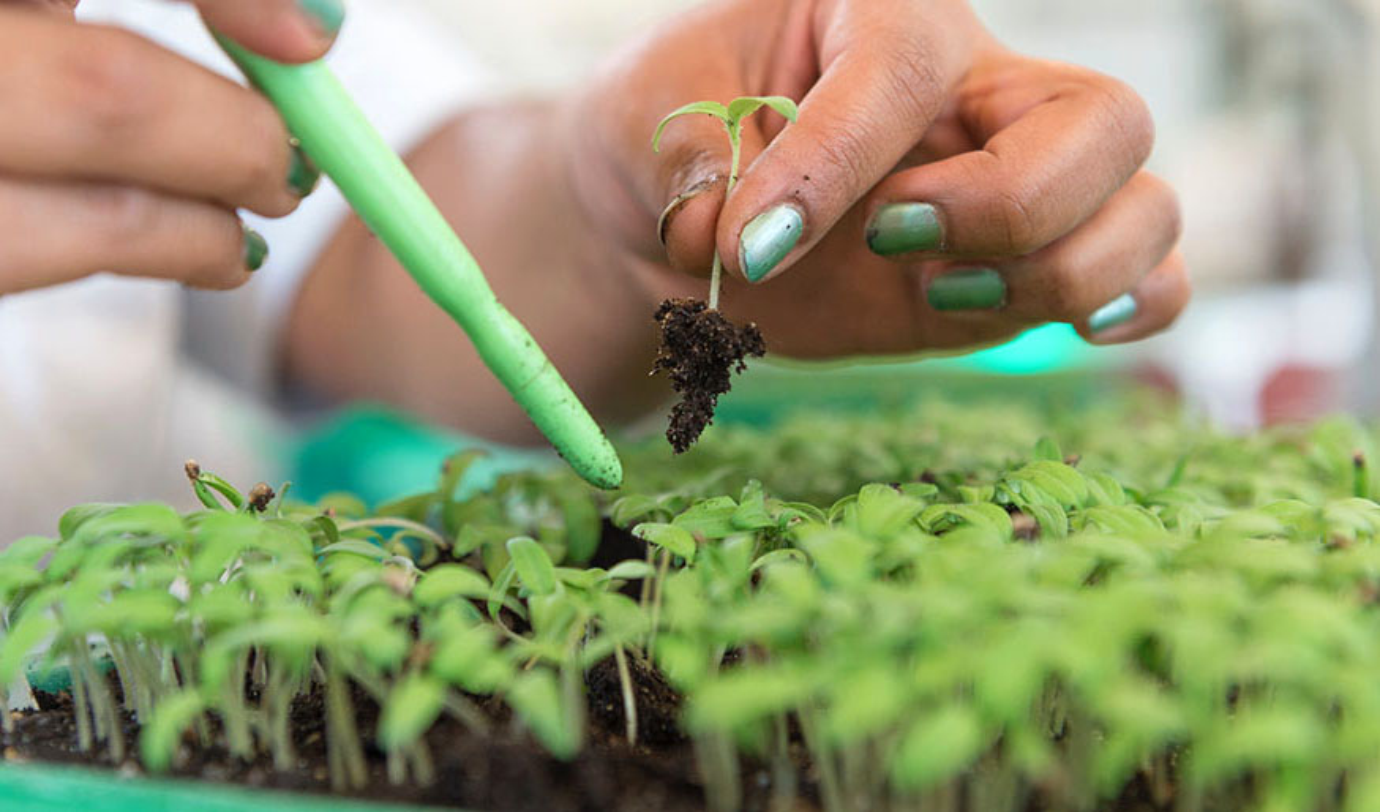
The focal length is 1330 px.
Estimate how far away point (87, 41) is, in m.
0.22
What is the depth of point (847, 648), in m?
0.18
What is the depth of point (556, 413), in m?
0.24
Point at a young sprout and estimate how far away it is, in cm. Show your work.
Position in the image: (703, 324)
Endpoints: (684, 451), (735, 100)
Size in the image = sqrt((735 - 684)^2 + (451 - 100)^2) = 355 px
Real size: about 6.3 cm
Distance from the camera = focal length * real size / size in the image = 1330 * 6.3 / 355 = 23.6 cm
